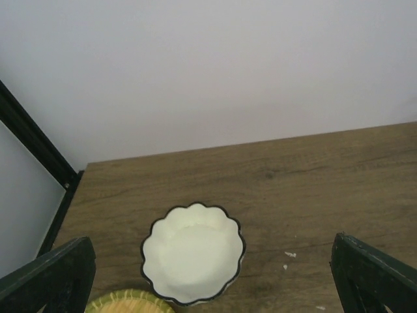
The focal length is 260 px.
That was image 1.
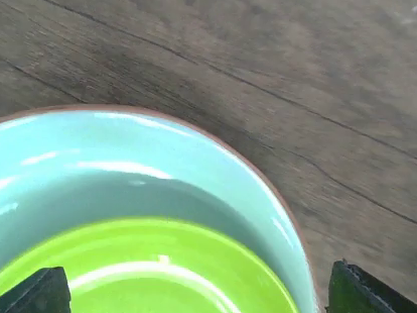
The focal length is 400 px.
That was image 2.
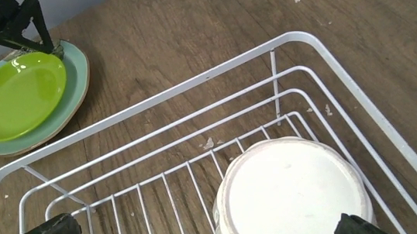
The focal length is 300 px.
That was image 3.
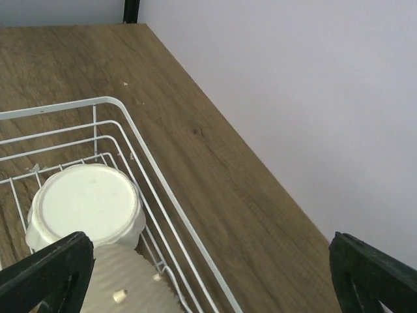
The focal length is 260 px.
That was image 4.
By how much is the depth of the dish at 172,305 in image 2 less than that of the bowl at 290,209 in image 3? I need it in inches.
2.8 in
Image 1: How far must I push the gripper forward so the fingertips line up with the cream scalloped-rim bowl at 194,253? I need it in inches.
8.0 in
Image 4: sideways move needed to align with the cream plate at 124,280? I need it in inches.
left by 3.1 in
